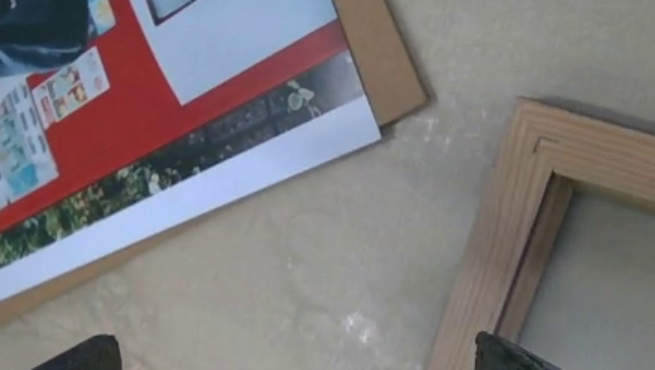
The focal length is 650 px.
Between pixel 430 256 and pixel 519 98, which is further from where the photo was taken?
pixel 430 256

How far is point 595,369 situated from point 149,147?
0.565ft

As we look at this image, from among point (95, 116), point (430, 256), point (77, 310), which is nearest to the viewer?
point (430, 256)

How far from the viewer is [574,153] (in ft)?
0.545

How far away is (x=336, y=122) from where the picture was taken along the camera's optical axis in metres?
0.211

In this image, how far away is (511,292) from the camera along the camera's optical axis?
0.605 ft

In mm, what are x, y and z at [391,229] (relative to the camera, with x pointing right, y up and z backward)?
(20, -15, -208)

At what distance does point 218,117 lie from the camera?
23.3 cm

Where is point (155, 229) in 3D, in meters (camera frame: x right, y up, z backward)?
(-0.068, -0.018, -0.252)

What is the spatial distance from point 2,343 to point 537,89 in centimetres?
27.6

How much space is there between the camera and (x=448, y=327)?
193 millimetres

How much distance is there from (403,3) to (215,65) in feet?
0.232

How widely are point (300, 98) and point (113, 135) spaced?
0.087 metres

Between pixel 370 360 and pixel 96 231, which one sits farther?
pixel 96 231

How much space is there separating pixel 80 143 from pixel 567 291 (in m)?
0.194

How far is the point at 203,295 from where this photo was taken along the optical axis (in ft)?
0.814

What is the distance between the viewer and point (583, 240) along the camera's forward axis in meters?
0.181

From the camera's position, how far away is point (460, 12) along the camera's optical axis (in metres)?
0.192

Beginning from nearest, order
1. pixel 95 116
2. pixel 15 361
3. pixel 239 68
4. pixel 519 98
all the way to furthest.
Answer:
pixel 519 98, pixel 239 68, pixel 95 116, pixel 15 361

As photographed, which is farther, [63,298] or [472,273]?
[63,298]

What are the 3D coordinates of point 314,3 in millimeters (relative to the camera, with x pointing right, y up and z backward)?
(-5, 57, -210)

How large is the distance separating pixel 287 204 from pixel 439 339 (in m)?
0.070

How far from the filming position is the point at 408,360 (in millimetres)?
211
